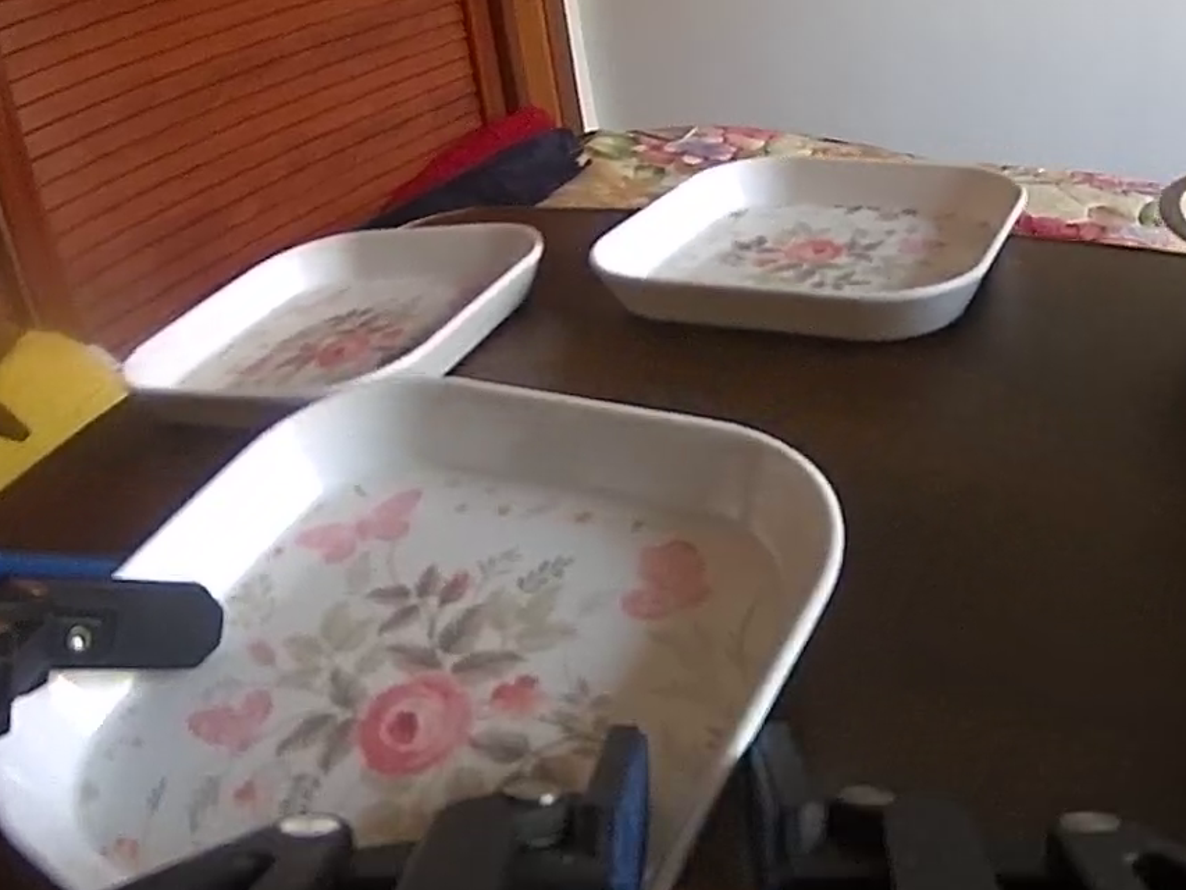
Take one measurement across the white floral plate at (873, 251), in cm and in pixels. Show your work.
Real span: about 15.4 cm
Opposite edges: (599, 239), (997, 255)
Span in pixels = sqrt((997 - 599)^2 + (255 - 239)^2) = 398 px
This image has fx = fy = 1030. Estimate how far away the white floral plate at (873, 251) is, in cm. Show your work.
Depth = focal length * real span / span in pixels = 1030 * 15.4 / 398 = 39.9 cm
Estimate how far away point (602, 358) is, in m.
0.350
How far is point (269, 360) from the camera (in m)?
0.385
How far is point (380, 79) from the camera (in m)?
1.097
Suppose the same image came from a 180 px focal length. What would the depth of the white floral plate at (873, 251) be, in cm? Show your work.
Depth = focal length * real span / span in pixels = 180 * 15.4 / 398 = 7.0 cm
